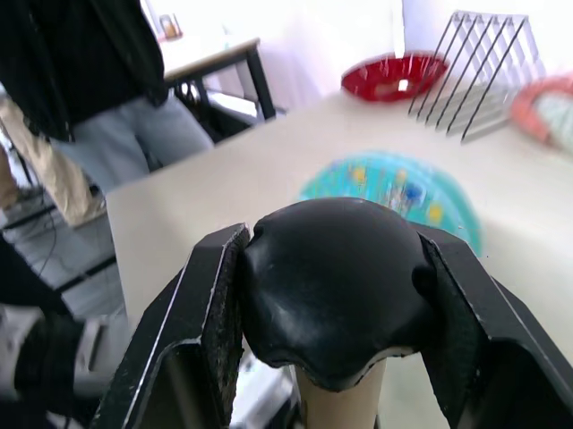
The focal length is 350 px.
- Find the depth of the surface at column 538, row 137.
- 49.2 centimeters
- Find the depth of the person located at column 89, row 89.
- 93.0 centimeters
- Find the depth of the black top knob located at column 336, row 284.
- 6.7 centimeters
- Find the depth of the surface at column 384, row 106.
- 73.6 centimeters
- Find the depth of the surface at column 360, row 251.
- 7.2 centimeters
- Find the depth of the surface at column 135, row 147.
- 109.4 centimeters
